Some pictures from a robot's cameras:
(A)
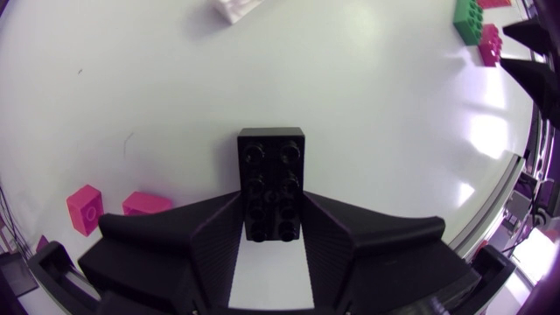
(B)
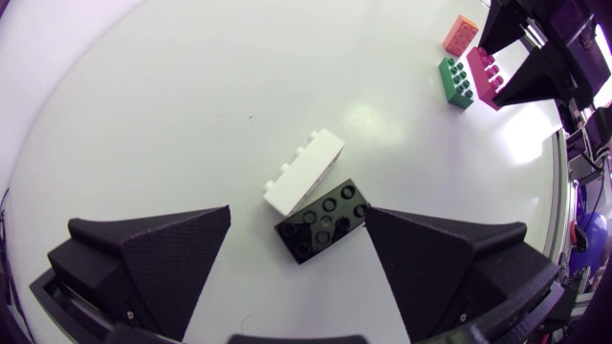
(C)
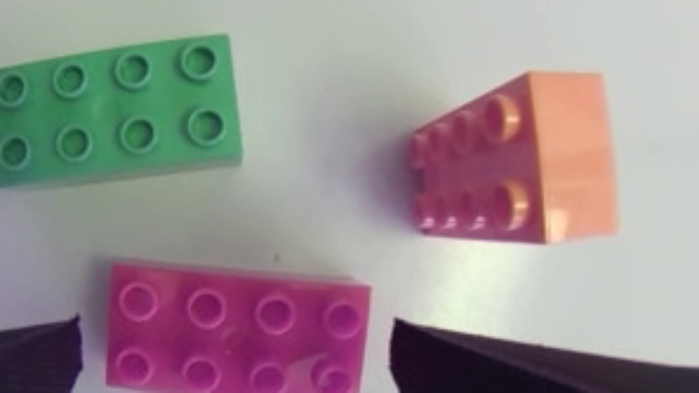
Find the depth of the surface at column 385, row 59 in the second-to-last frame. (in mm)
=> 221 mm.
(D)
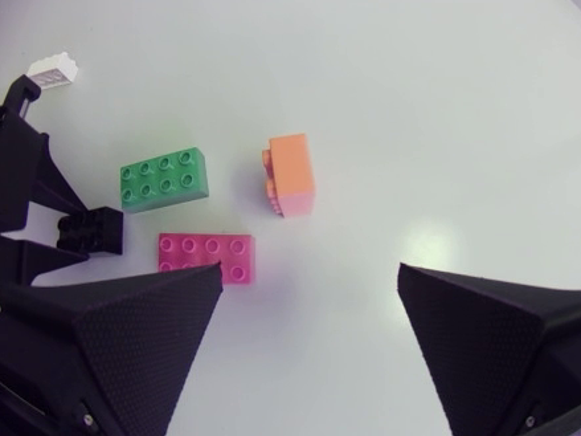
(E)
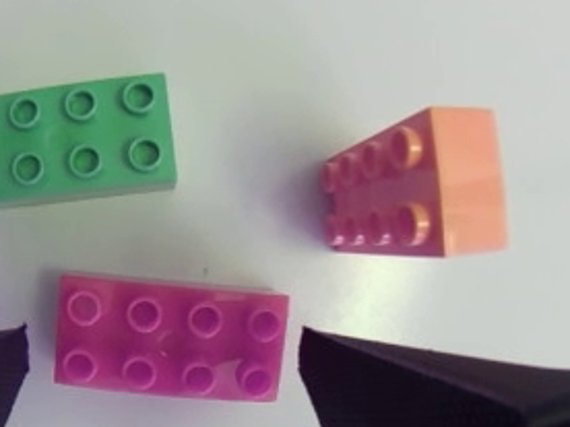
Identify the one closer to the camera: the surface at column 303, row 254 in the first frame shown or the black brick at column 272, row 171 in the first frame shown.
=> The black brick at column 272, row 171 in the first frame shown.
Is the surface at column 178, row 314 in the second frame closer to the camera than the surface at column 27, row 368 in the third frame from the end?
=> Yes.
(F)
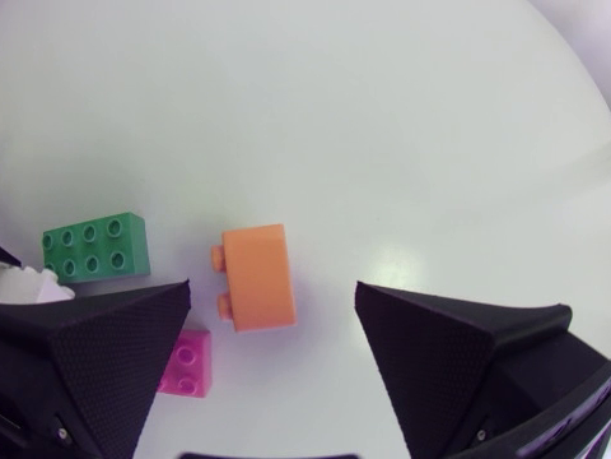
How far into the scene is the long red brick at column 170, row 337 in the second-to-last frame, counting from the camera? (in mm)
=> 119 mm.
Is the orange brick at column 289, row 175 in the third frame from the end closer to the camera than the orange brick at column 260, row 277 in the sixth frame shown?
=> No.
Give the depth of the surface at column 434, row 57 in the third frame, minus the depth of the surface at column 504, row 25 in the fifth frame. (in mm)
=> -25 mm.
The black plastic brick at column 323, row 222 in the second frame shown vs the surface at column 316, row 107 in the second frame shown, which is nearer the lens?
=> The black plastic brick at column 323, row 222 in the second frame shown.
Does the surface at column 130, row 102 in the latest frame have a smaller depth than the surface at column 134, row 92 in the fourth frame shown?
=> Yes.
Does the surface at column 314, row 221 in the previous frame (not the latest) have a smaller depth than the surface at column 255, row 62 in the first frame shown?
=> No.
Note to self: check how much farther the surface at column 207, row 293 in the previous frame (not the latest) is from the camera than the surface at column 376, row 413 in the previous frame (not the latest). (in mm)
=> 39 mm.
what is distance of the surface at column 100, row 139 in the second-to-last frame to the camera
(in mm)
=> 118 mm.
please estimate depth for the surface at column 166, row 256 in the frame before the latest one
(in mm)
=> 139 mm.
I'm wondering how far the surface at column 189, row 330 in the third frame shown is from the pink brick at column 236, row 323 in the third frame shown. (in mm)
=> 11 mm.
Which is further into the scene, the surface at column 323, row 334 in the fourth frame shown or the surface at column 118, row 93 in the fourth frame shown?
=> The surface at column 118, row 93 in the fourth frame shown.
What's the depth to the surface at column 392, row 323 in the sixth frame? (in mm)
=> 89 mm.
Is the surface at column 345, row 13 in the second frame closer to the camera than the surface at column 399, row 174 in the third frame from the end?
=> No.
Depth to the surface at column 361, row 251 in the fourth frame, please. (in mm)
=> 200 mm.
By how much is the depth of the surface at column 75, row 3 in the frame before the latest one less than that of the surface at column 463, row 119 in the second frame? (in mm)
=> 58 mm.
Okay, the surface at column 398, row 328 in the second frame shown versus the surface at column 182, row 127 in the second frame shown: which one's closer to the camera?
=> The surface at column 398, row 328 in the second frame shown.
